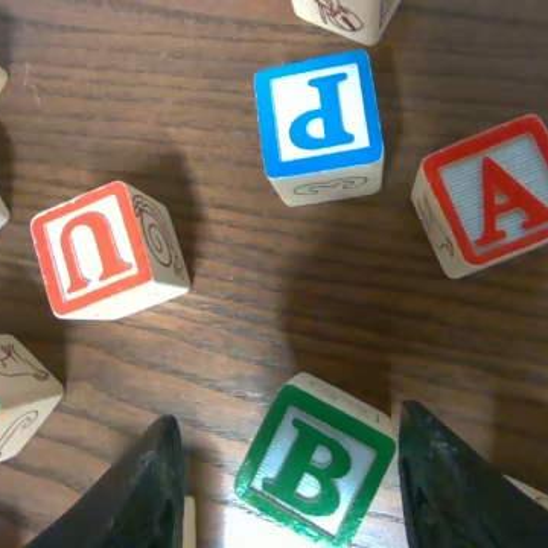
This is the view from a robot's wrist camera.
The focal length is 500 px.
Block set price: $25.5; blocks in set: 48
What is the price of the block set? $25.5
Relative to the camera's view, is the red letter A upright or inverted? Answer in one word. Upright
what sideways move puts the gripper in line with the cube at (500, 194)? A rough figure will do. Right by 5 centimetres.
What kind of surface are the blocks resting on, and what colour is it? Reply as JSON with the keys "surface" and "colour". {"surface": "wood grain", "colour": "brown"}
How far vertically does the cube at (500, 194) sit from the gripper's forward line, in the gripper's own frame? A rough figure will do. Up by 4 centimetres.
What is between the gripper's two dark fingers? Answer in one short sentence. A block with a green letter B is between the fingers.
